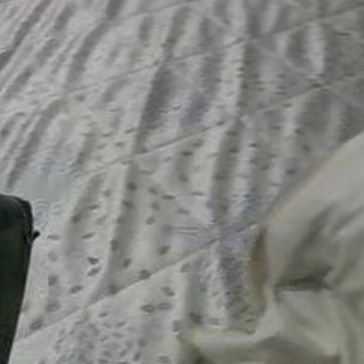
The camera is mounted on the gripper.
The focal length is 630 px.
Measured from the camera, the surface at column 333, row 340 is 11.8 in away.
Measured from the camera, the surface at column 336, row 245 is 11.4 in away.
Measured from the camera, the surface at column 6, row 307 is 3.7 in away.
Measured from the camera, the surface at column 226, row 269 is 14.8 in away.
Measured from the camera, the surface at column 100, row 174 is 17.3 in away.
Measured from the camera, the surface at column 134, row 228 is 15.8 in away.
